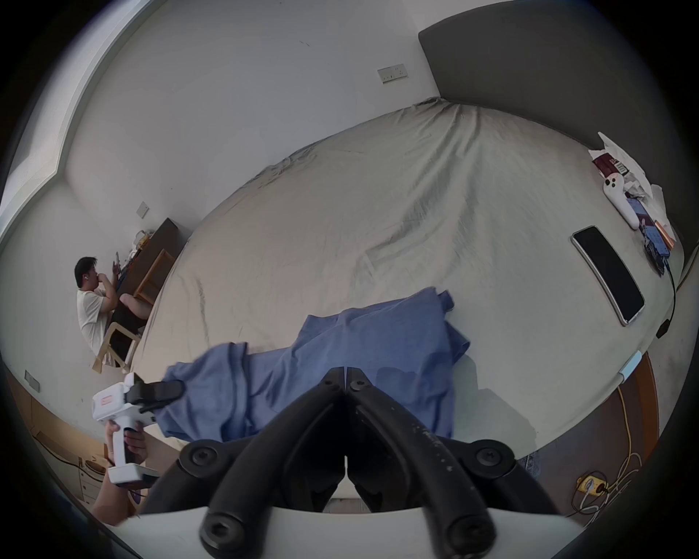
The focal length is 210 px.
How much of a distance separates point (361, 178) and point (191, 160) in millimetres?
1379

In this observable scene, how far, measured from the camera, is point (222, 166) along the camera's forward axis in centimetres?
112.3

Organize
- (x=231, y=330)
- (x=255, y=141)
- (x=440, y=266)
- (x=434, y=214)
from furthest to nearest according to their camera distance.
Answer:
(x=255, y=141) → (x=231, y=330) → (x=434, y=214) → (x=440, y=266)

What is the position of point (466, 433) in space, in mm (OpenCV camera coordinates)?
(111, 147, 141)

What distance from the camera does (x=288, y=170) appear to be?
92.8cm

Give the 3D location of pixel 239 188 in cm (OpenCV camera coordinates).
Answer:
(-79.0, -65.9, 126.0)

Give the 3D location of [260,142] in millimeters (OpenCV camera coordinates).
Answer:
(-573, -885, 1066)

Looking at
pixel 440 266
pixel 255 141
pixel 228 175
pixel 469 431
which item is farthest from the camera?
pixel 228 175

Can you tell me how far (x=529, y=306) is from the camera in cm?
17.9

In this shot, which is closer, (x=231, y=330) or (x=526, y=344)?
(x=526, y=344)

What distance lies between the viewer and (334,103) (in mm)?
953

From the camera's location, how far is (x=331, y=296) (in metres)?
0.308

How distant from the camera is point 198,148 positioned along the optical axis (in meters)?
0.971

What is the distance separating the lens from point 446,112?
666 millimetres

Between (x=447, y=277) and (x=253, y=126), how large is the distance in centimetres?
141.2

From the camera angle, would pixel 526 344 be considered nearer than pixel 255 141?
Yes

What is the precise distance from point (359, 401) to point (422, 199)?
369 mm

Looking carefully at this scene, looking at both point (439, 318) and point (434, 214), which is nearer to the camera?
point (439, 318)

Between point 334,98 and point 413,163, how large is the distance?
955mm

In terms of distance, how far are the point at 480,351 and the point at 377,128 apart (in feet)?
3.367

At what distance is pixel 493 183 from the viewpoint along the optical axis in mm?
311

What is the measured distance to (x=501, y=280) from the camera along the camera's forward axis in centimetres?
21.3

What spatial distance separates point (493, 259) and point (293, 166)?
1.017 metres
